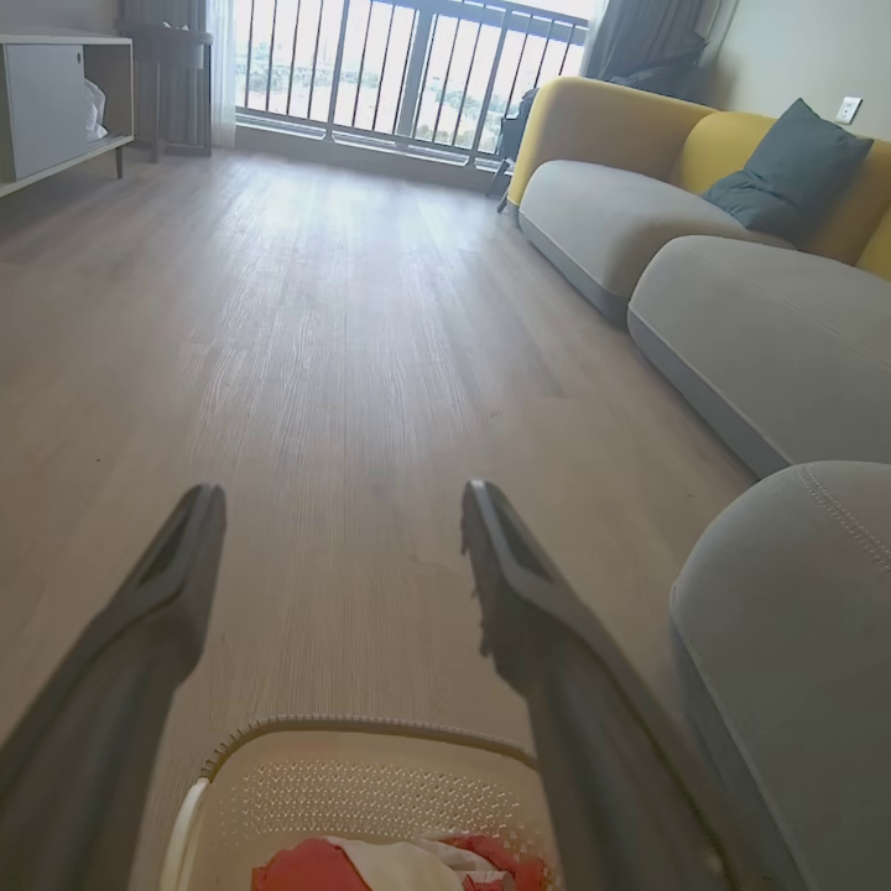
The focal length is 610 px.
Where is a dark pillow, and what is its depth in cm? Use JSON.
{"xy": [795, 166], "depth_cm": 168.1}
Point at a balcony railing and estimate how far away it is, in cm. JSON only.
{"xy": [415, 73], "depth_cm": 328.2}
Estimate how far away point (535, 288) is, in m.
2.06
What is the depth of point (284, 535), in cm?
86.1
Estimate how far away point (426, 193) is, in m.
3.08
